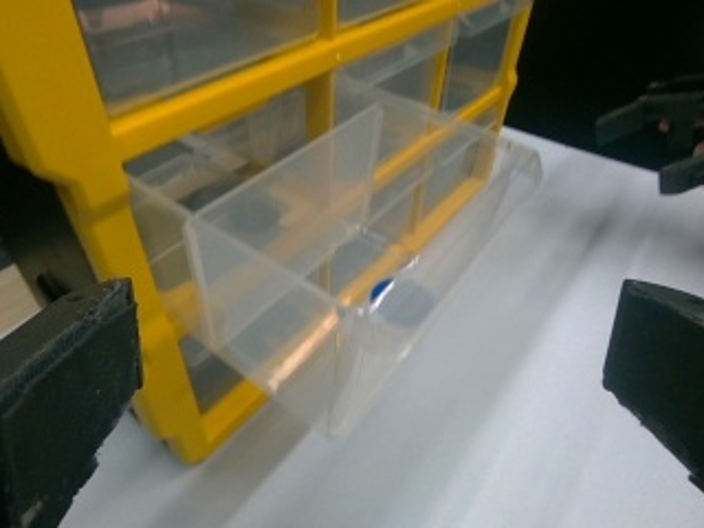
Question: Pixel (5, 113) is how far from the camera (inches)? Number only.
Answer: 4.8

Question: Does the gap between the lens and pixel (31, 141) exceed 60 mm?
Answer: yes

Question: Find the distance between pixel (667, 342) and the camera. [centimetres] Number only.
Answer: 7.8

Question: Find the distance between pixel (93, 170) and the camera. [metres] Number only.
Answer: 0.143

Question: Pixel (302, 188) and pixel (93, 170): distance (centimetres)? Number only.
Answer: 8.1

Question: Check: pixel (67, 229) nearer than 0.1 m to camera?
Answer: no

